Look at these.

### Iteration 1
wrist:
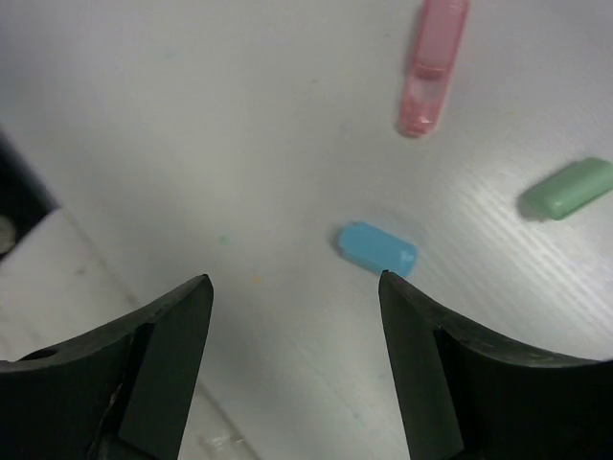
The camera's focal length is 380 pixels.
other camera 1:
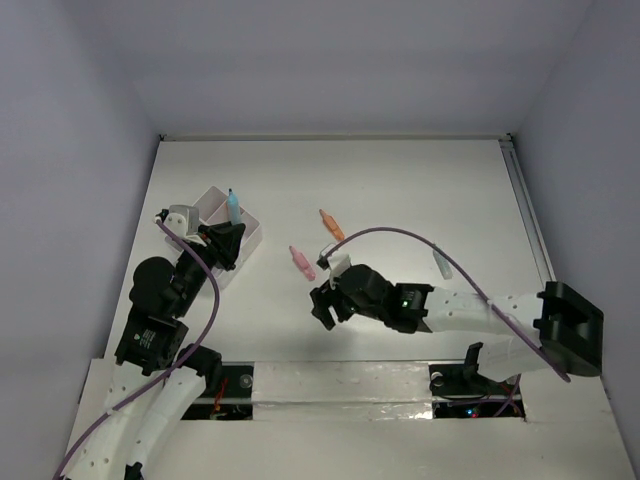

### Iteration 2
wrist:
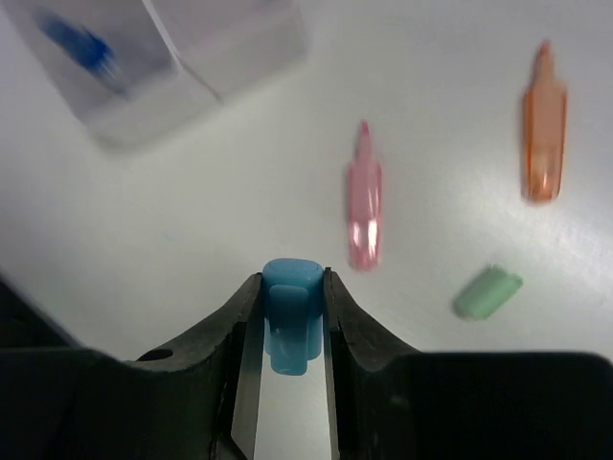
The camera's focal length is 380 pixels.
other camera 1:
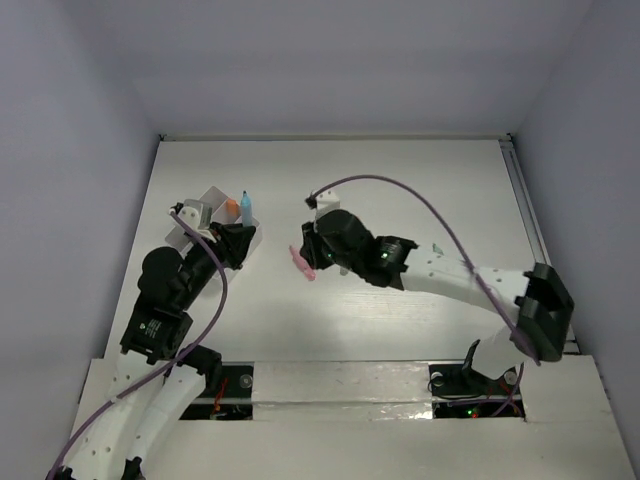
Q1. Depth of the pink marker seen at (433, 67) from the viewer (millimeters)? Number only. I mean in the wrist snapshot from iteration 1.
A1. 229

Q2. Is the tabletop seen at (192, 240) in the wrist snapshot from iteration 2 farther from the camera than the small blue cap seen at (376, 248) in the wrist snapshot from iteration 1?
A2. Yes.

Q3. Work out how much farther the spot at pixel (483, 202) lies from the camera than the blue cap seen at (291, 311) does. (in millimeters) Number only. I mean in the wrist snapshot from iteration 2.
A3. 159

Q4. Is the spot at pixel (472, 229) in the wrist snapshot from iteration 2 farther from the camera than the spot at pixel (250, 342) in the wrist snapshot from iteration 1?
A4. Yes.

